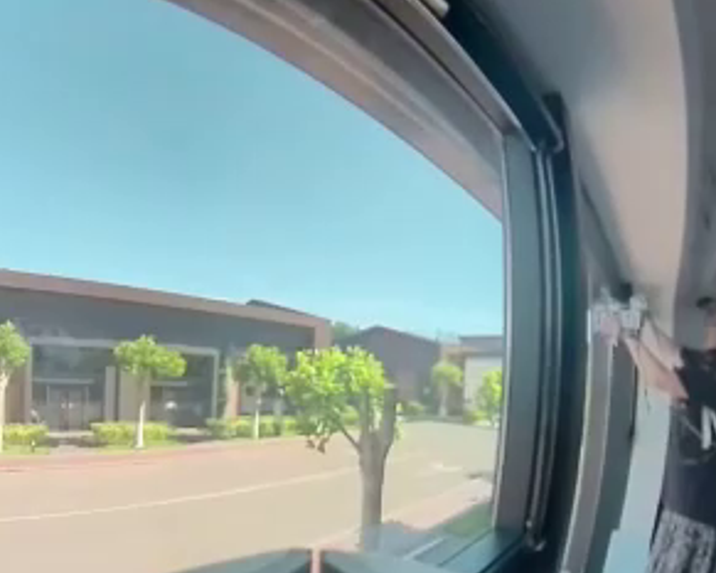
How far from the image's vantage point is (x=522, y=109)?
0.565 metres

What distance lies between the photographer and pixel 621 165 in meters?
0.861

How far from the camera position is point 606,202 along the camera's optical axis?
1.047m

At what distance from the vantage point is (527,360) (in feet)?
1.991

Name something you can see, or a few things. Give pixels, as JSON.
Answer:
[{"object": "glass", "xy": [185, 323]}]

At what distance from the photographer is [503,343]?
2.116ft

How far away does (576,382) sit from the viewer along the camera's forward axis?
0.583 metres

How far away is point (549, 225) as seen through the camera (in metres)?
0.644

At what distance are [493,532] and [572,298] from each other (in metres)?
0.419

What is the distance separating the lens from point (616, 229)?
120.4cm

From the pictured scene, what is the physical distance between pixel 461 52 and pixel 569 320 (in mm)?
438

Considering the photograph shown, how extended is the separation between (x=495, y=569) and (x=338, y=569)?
516mm

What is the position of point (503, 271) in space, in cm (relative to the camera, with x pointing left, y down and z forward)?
(-26.4, -3.3, 68.3)

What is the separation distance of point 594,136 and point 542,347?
0.524m

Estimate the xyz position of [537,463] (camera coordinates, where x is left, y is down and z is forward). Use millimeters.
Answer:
(-308, 279, 550)
